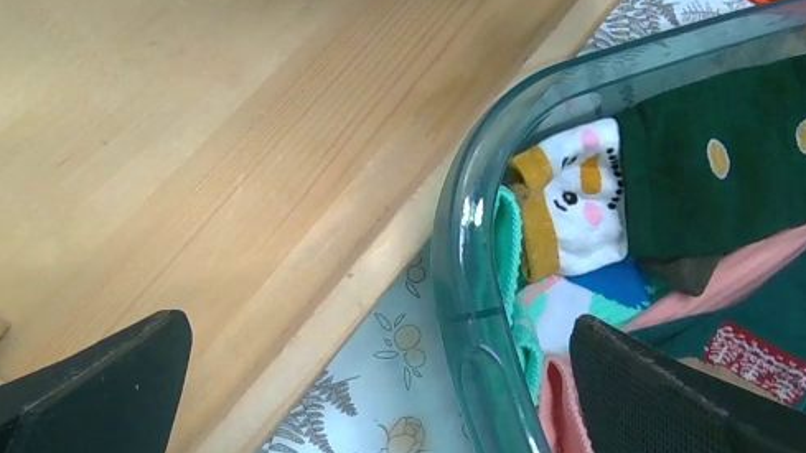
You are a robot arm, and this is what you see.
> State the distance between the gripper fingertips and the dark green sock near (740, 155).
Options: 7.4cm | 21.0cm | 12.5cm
21.0cm
